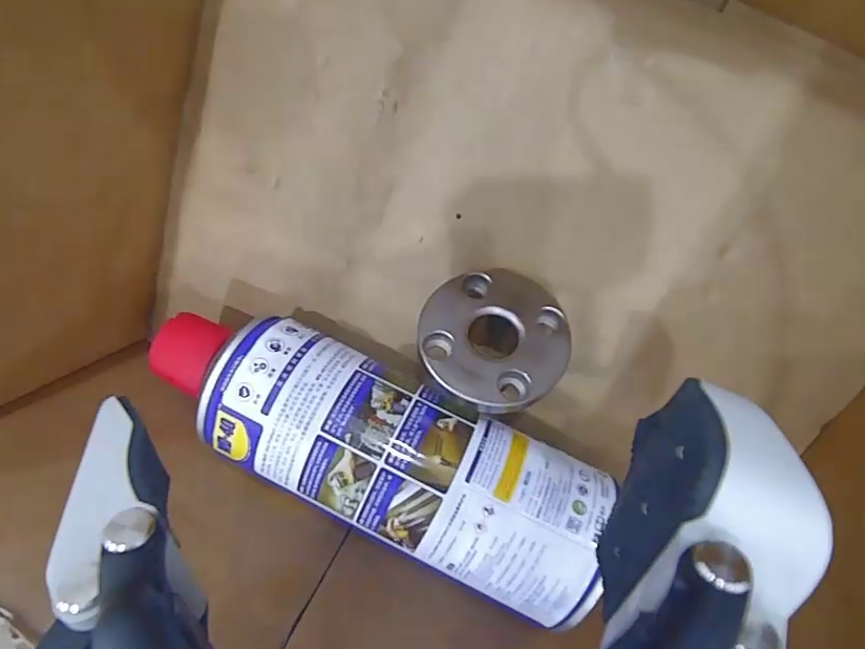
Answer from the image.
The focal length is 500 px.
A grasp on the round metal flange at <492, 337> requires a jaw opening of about 5.5 cm.
